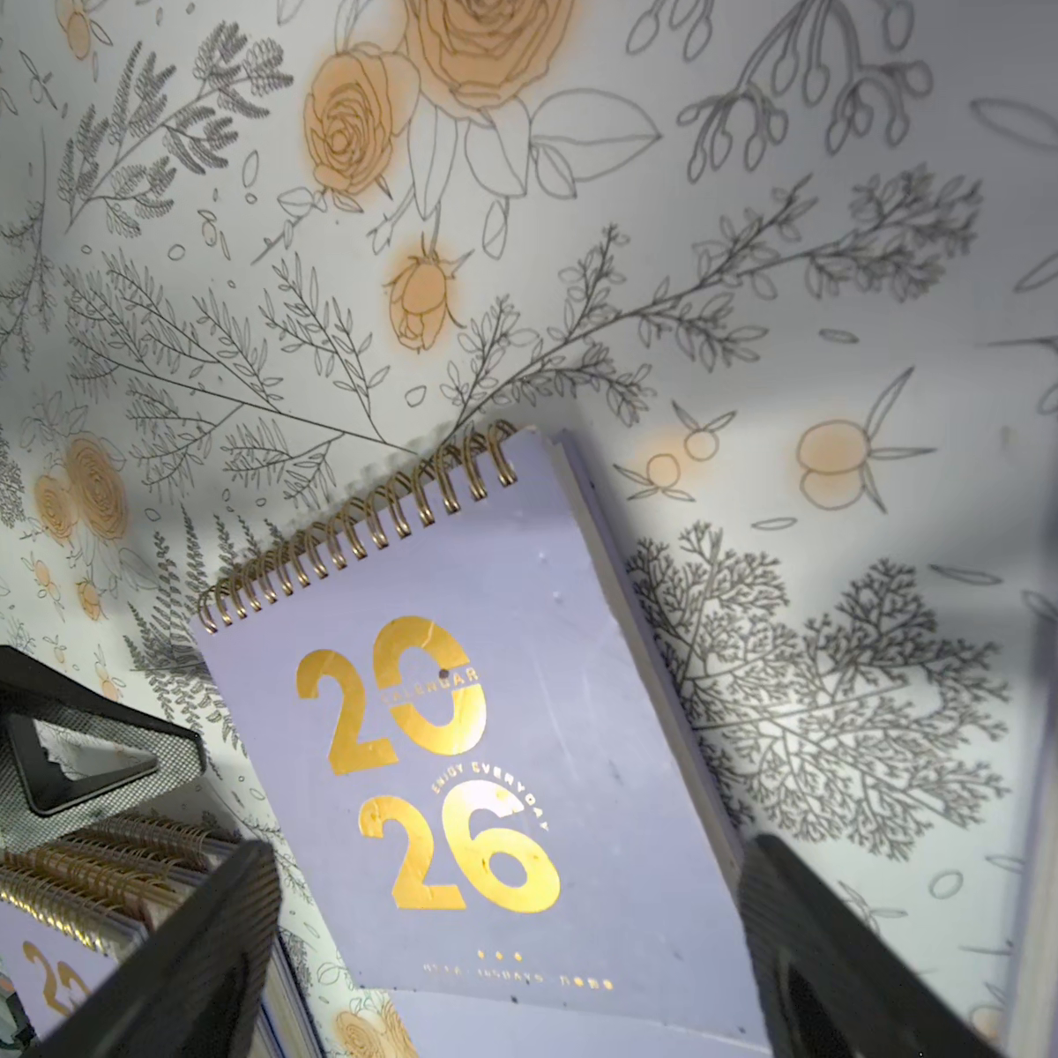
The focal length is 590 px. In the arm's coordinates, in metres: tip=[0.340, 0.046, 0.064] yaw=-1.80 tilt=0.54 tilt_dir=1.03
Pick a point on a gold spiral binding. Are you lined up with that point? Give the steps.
Gold spiral binding: at (285, 556)
Where the gripper would land: (601, 725)
Offset right in the picture: about -0.105 m
Offset up in the picture: about 0.016 m
Picture right, in the arm's axes = (cos(yaw), sin(yaw)) = (cos(-1.80), sin(-1.80)) = (-0.227, -0.974)
Picture up, in the arm's axes = (-sin(yaw), cos(yaw)) = (0.974, -0.227)
Move = offset right * picture right + offset up * picture up = -0.105 * (-0.227, -0.974) + 0.016 * (0.974, -0.227) = (0.039, 0.099) m
New position = tip + move = (0.340, 0.046) + (0.039, 0.099) = (0.379, 0.145) m
Length of the move = sqrt(0.039^2 + 0.099^2) = 0.106 m
Lined up (within 0.02 m)? 0.106 >= 0.02, so no
